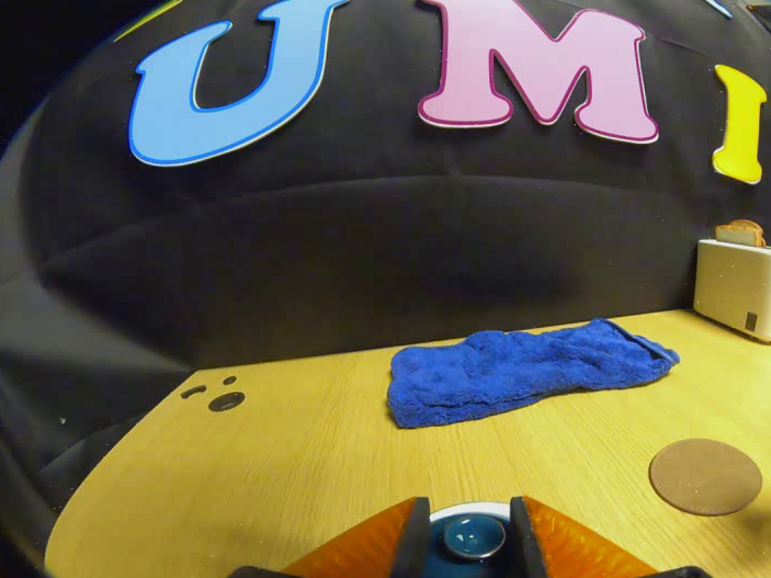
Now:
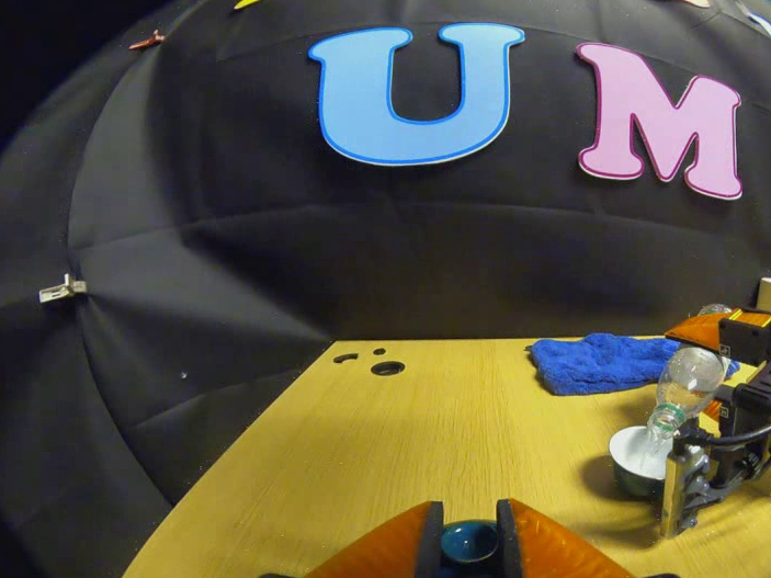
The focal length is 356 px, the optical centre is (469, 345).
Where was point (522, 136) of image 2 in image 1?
[343, 97]
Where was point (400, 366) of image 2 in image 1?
[241, 398]
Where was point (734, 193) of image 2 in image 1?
[648, 136]
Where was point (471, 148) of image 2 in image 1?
[276, 122]
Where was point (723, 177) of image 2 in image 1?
[630, 116]
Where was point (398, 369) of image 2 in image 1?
[238, 401]
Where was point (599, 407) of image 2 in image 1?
[464, 440]
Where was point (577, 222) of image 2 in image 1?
[426, 190]
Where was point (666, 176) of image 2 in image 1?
[547, 117]
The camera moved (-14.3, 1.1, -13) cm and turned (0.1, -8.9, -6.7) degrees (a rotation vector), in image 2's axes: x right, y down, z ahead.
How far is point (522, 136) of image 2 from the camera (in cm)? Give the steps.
In image 1: (343, 97)
Lens distortion: too large to triangulate
Depth by eye: about 44.8 cm
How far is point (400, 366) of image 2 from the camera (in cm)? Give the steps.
In image 1: (241, 398)
Lens distortion: too large to triangulate
Depth by eye: about 58.7 cm
